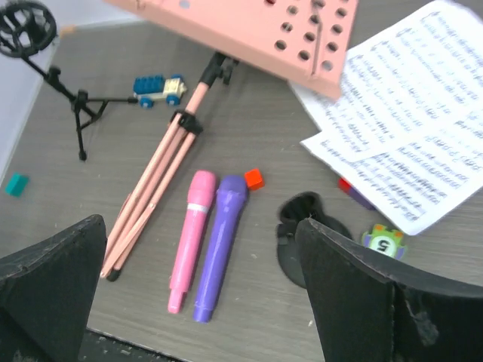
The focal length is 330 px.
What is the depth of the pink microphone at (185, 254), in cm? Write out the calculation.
True size: about 23.2 cm
Edges: (171, 312), (207, 171)
Size in the image = sqrt((207 - 171)^2 + (312 - 171)^2) = 146 px
Depth = focal length * true size / size in the image = 330 * 23.2 / 146 = 52.4 cm
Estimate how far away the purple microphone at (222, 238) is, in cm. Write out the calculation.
True size: about 22.9 cm
Edges: (206, 322), (235, 175)
Size in the image = sqrt((235 - 206)^2 + (322 - 175)^2) = 150 px
Depth = focal length * true size / size in the image = 330 * 22.9 / 150 = 50.4 cm
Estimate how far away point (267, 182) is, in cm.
54.7
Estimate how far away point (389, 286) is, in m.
0.076
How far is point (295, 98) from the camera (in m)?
0.579
